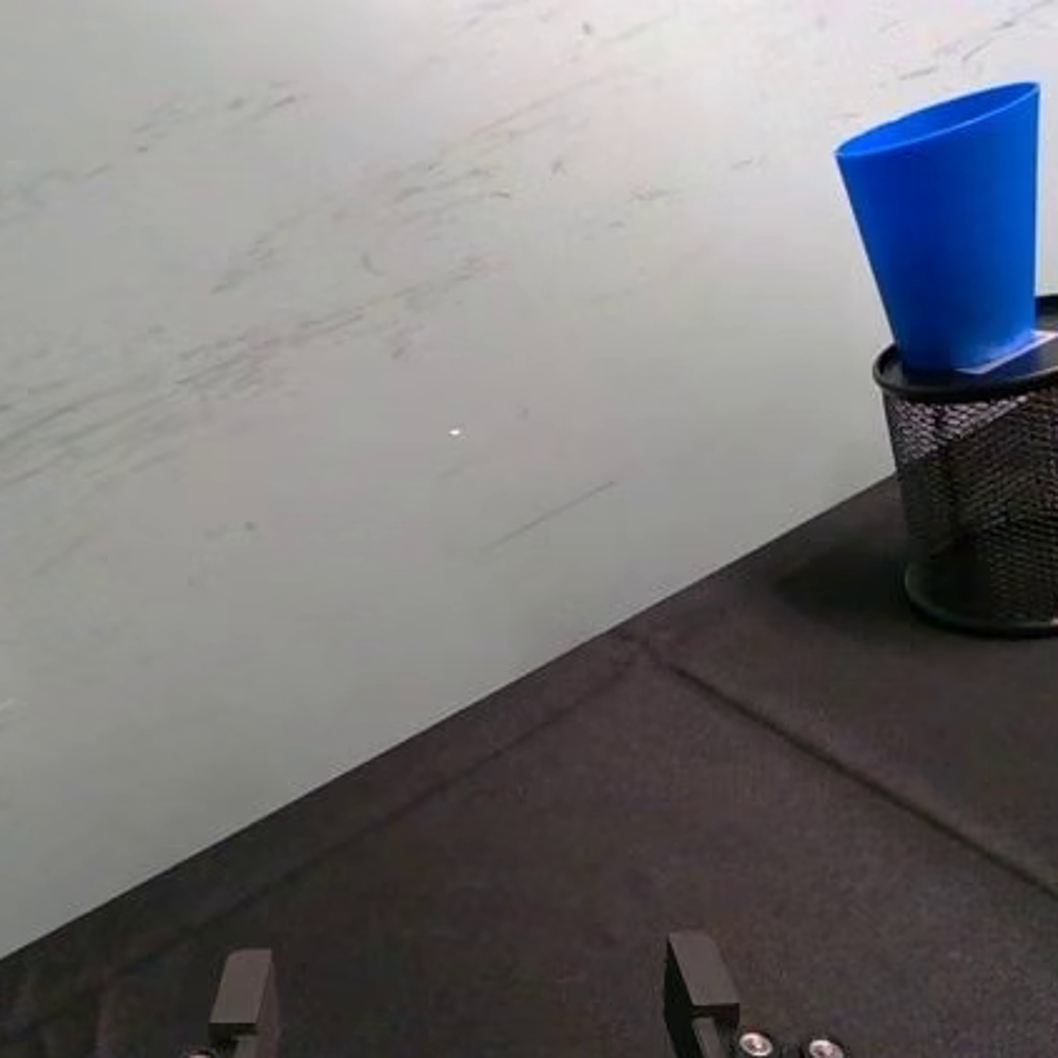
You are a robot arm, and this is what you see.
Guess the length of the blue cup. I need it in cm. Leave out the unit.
9.6
